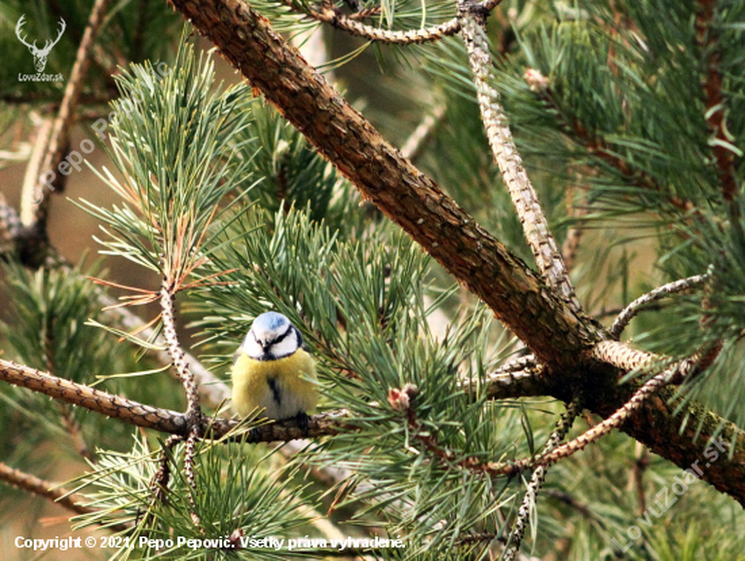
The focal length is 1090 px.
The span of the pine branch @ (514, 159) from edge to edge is 16 millimeters.
